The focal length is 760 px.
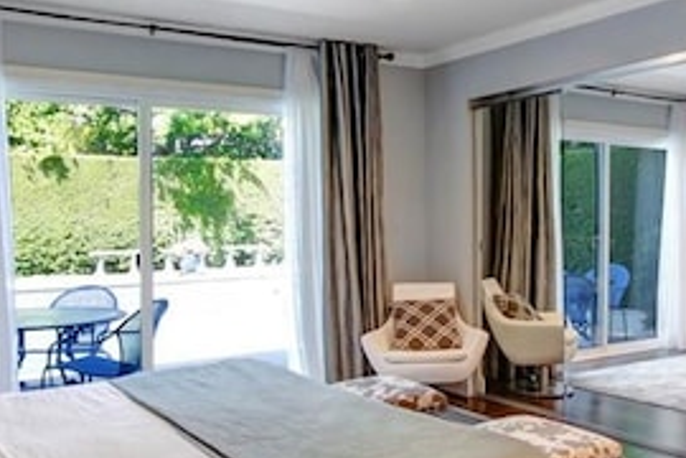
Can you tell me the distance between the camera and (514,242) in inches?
219

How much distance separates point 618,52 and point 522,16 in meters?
0.69

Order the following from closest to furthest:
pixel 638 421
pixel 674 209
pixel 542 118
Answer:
pixel 638 421, pixel 542 118, pixel 674 209

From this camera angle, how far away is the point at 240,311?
5153 millimetres

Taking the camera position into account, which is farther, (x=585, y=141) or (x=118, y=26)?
(x=585, y=141)

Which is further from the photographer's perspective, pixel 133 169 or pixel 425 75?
pixel 425 75

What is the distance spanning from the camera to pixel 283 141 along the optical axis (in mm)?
5198

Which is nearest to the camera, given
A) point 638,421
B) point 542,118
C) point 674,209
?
point 638,421

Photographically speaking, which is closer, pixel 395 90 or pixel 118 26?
pixel 118 26

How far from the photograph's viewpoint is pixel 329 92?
17.0 ft

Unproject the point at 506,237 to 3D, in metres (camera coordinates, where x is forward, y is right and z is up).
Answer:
(5.56, 1.23, -0.06)

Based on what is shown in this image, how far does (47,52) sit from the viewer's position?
14.9ft

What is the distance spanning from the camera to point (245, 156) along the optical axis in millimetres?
5163

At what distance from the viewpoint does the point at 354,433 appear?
7.88 feet

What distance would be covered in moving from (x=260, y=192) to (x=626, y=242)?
11.2 ft

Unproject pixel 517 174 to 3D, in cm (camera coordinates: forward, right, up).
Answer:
(555, 131, 41)

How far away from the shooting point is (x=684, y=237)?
22.1ft

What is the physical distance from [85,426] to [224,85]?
9.26 ft

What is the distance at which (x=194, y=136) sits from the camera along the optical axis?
5002mm

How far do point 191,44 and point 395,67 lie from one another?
1548 mm

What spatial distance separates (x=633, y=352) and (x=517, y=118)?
2.60 m

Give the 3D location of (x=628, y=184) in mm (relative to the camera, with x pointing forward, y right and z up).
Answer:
(6599, 2569, 400)

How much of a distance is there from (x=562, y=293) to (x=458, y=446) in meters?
3.84
